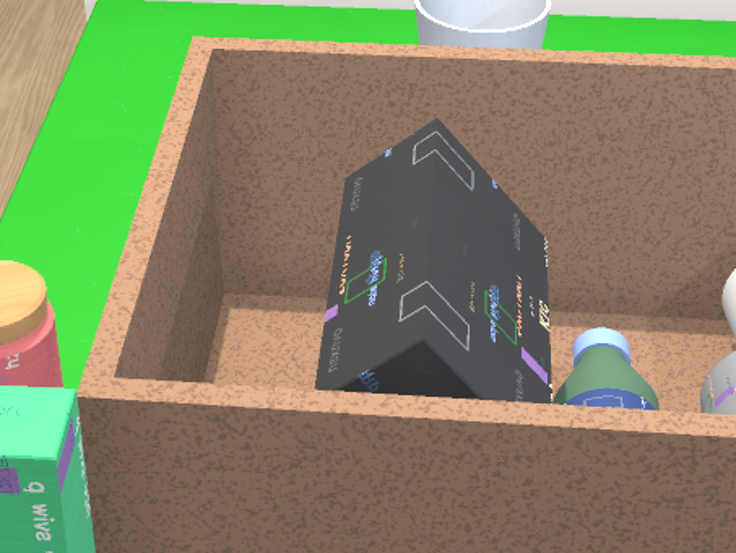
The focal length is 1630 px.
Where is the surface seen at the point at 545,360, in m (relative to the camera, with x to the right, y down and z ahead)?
(0.082, 0.039, 0.760)

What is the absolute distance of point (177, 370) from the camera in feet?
2.684

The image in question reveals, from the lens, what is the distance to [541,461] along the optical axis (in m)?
0.649

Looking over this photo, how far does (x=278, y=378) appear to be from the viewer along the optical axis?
914 mm

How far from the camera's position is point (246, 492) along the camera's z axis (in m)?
0.671

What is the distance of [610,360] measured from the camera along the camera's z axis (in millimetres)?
856

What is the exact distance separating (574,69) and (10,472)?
1.341 ft

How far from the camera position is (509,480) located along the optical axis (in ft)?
2.155

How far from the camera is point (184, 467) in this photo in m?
0.666

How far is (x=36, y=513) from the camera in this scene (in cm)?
60.5

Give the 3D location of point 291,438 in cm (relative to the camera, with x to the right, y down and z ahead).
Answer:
(-3.1, 6.4, 65.2)

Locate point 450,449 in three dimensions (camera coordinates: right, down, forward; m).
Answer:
(0.033, 0.068, 0.649)

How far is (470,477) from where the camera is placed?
65.7 cm
